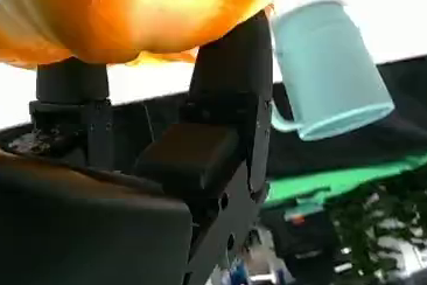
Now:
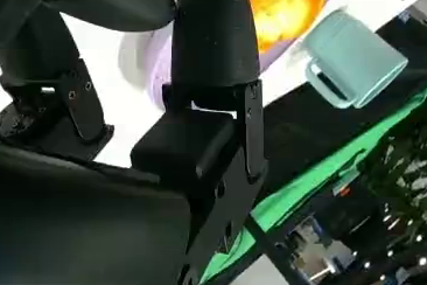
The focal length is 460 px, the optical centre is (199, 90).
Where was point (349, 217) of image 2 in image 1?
[300, 243]
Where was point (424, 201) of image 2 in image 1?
[383, 260]
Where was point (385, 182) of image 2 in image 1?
[356, 225]
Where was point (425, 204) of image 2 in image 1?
[383, 263]
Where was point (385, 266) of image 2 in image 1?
out of view
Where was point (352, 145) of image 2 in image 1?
[318, 178]
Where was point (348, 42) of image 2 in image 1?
[326, 48]
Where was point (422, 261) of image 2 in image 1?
out of view
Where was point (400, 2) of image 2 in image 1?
out of view
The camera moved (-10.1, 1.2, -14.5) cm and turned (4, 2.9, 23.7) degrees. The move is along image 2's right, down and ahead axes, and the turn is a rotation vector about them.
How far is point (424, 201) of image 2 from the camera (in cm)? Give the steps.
Match in image 1: (383, 260)
Lens distortion: small
Corrected for the turn = (383, 260) rotated by (-4, -2.9, -23.7) degrees = (420, 208)
Disparity in y = 208 - 201 = 7 px, too small to triangulate
Depth by eye ≈ 387.6 cm
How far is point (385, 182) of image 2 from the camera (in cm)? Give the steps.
Match in image 1: (356, 225)
Lens distortion: small
Corrected for the turn = (356, 225) rotated by (-4, -2.9, -23.7) degrees = (381, 186)
Disparity in x = 381 - 385 = -4 px, too small to triangulate
Depth by eye ≈ 387.5 cm
